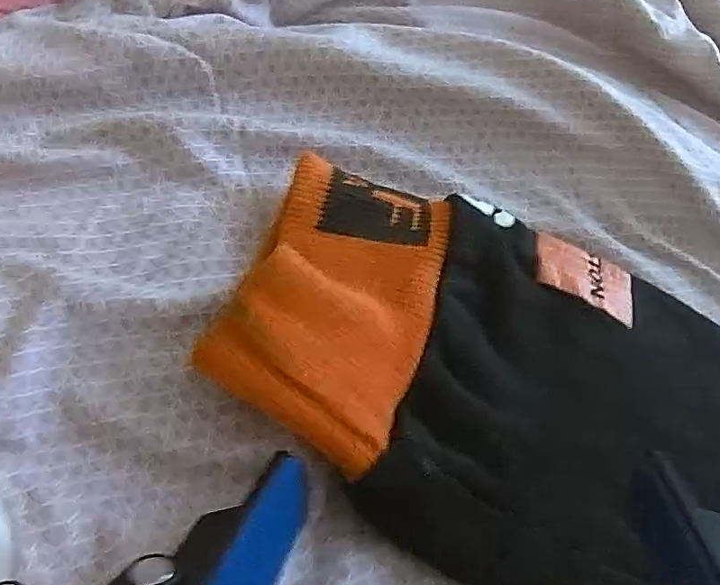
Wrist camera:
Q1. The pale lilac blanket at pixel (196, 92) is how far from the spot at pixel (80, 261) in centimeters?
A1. 6.8

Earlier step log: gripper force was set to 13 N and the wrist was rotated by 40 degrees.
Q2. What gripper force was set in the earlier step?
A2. 13 N

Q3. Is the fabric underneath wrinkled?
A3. Yes, the fabric underneath is wrinkled.

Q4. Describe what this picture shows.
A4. A black garment with a ribbed orange band lies on rumpled, pale patterned fabric, with parts of a gripper visible along the bottom edge.

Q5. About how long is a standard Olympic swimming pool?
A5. A standard Olympic swimming pool is 50 metres long.

